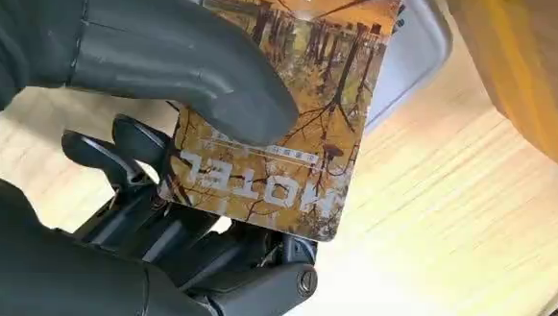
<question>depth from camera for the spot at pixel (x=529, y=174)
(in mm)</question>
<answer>268 mm</answer>
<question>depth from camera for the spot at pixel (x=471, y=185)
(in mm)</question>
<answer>263 mm</answer>
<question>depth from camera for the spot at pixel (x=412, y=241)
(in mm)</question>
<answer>280 mm</answer>
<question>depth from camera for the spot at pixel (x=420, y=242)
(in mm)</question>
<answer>282 mm</answer>
